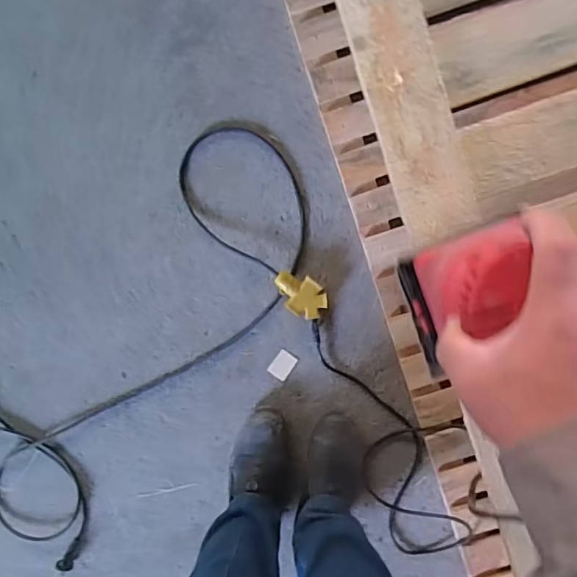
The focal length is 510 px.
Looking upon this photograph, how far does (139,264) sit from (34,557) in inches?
25.31

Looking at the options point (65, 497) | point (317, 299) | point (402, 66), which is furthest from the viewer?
point (65, 497)

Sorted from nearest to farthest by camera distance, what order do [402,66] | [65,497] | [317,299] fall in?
[402,66] < [317,299] < [65,497]

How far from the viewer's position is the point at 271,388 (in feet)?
3.288

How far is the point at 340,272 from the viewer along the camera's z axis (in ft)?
3.198

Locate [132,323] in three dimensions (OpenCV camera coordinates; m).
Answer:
(-0.306, 0.069, 1.011)

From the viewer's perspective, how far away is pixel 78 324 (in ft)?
3.389

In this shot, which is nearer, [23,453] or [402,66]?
[402,66]

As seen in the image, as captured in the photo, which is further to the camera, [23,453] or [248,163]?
[23,453]

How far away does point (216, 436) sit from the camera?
102.5 cm

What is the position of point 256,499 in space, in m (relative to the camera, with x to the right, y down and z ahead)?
(-0.057, 0.377, 0.911)

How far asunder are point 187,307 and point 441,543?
68.7cm

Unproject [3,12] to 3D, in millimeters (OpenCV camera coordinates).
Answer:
(-545, -528, 1001)

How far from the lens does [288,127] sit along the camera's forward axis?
3.170 ft

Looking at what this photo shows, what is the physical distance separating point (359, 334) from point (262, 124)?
0.436 m

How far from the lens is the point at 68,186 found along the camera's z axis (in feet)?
3.371

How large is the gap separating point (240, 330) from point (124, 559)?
1.812 feet

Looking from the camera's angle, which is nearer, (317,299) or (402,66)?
(402,66)

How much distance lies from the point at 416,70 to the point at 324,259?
22.74 inches

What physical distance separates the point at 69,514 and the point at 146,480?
18.4 cm

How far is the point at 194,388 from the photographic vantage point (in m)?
1.031

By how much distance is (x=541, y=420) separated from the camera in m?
0.259

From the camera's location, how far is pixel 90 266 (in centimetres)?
101.5
